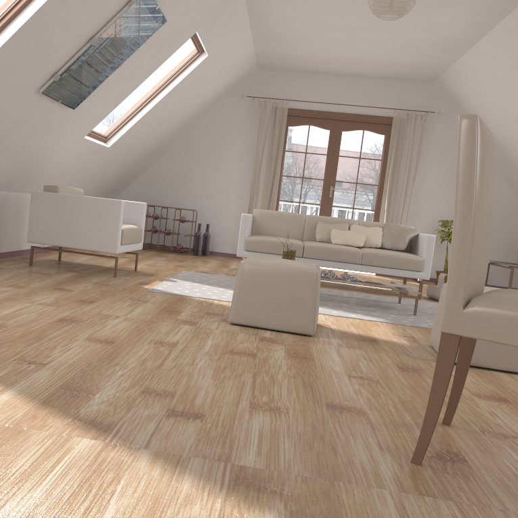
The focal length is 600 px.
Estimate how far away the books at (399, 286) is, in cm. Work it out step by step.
Edges: (381, 284), (418, 288)
Real span ≈ 30.5 cm
Span in pixels = √((418 − 381)² + (288 − 284)²) = 37 px
Distance from the camera = focal length × real span / span in pixels = 600 × 30.5 / 37 = 494.6 cm
